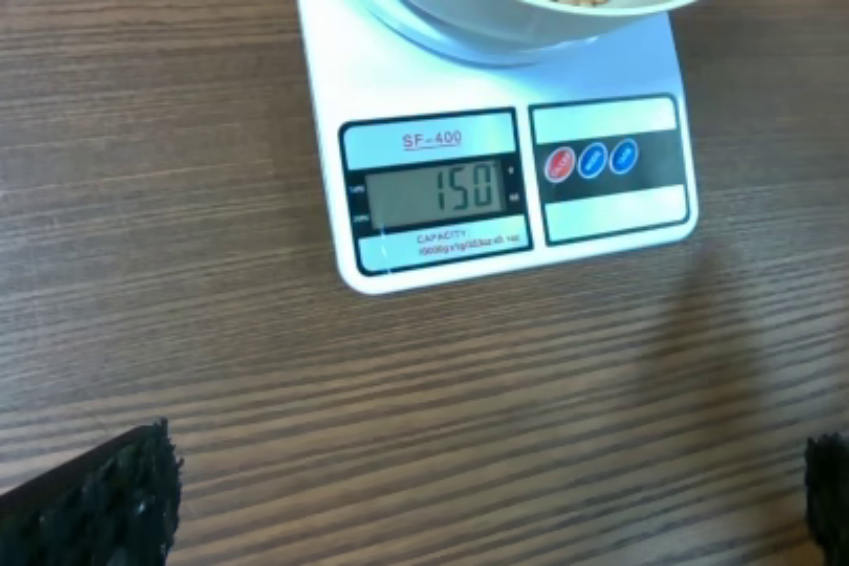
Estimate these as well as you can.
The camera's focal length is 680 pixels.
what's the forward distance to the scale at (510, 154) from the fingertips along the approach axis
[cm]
17.8
